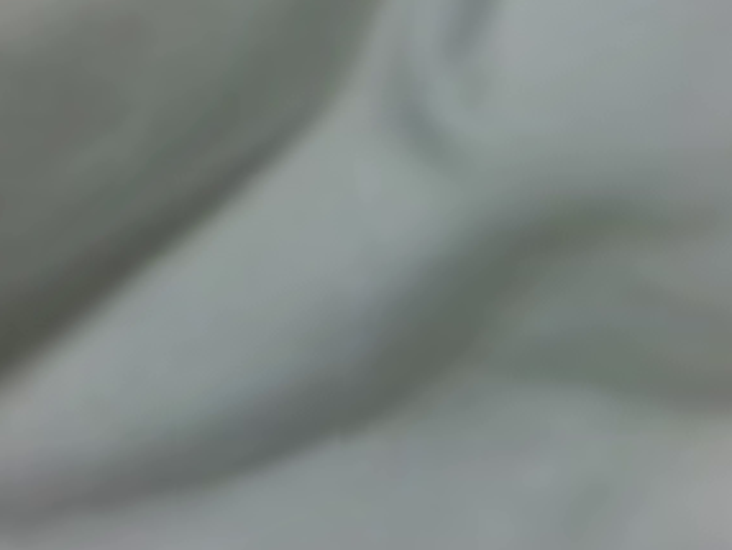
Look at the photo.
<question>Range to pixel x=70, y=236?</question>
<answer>191 mm.</answer>
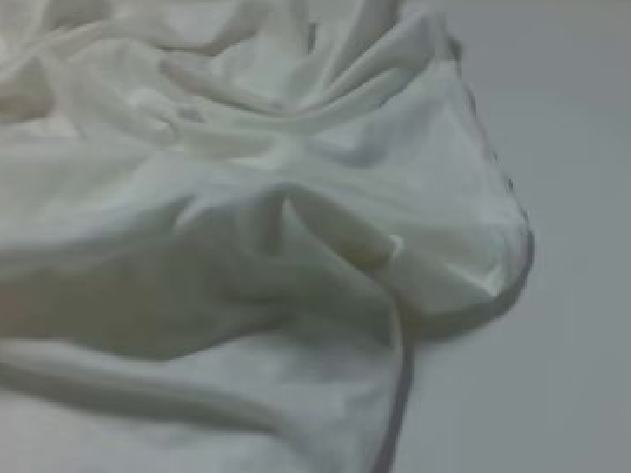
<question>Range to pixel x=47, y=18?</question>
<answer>594 mm.</answer>
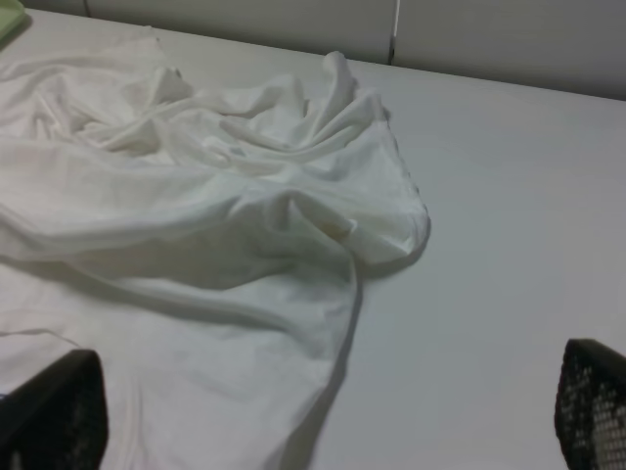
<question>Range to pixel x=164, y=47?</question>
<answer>702 mm.</answer>
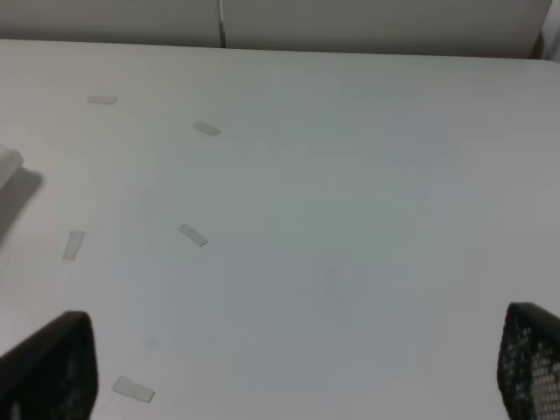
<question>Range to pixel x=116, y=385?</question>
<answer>323 mm.</answer>
